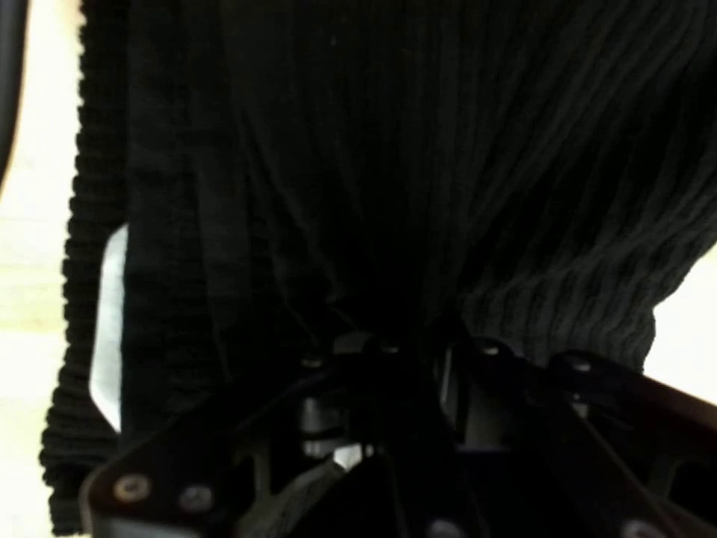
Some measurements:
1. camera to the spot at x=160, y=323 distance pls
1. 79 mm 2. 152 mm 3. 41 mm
2
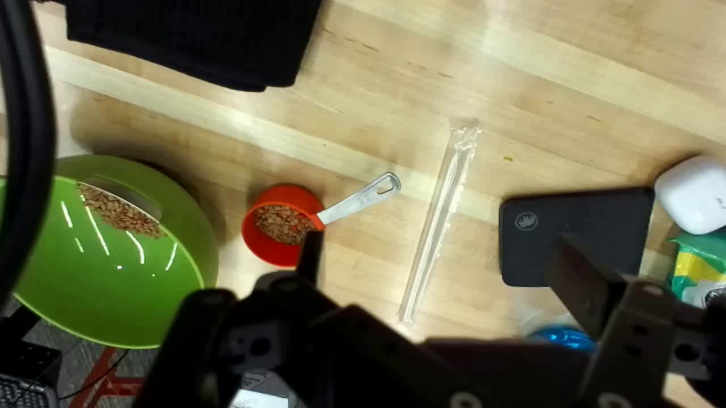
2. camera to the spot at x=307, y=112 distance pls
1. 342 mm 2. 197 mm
1
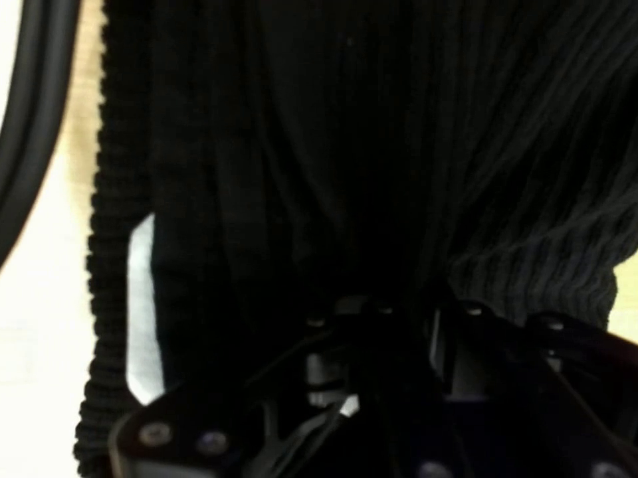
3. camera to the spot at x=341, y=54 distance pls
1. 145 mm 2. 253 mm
1
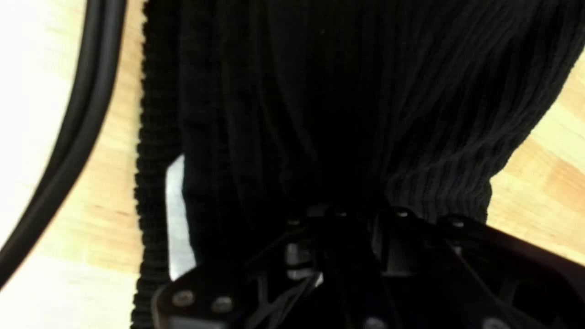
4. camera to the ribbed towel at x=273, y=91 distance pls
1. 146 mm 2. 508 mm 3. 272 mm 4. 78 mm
1
